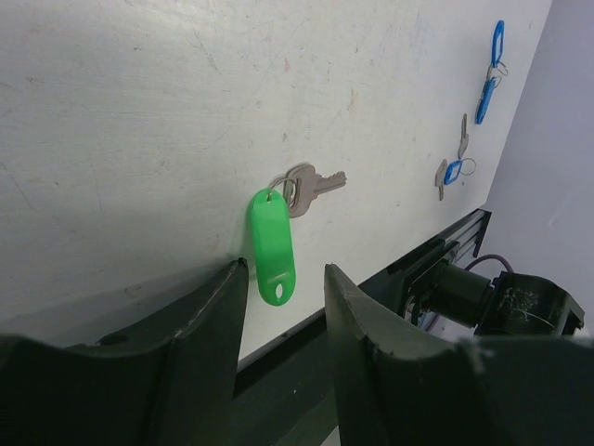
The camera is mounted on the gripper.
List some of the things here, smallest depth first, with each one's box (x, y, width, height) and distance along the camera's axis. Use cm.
- green key tag: [249, 189, 47, 117], 14.8 cm
- silver key: [284, 164, 62, 54], 17.3 cm
- silver key: [435, 159, 13, 42], 34.3 cm
- silver key: [458, 113, 12, 47], 37.1 cm
- blue key tag: [444, 160, 19, 25], 37.3 cm

